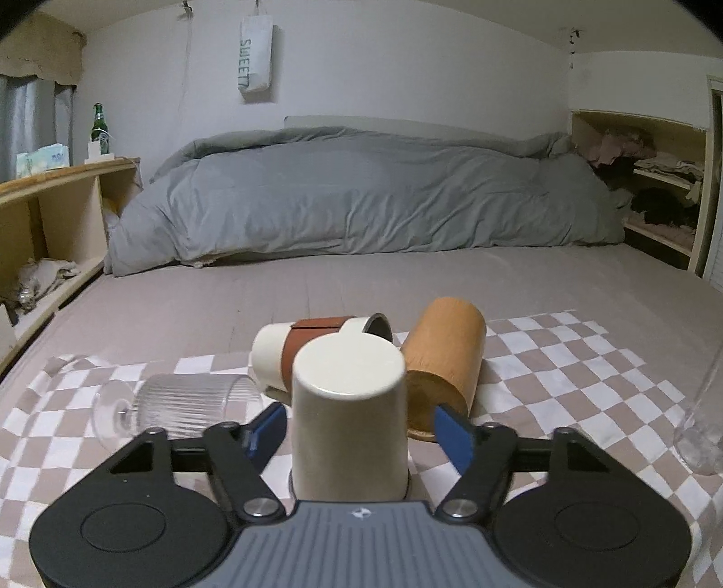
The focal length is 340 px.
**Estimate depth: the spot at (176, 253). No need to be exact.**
The depth is 0.75 metres.

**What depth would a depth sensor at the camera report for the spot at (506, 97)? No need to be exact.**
1.13 metres from the camera.

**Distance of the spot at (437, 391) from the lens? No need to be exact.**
Roughly 0.22 metres.

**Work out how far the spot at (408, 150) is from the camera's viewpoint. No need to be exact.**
Looks like 1.03 metres.

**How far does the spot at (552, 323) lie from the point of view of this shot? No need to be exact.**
Somewhere near 0.40 metres.

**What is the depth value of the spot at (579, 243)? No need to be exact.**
The spot at (579, 243) sits about 1.04 metres away.

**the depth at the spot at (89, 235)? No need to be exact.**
Looks like 0.71 metres.

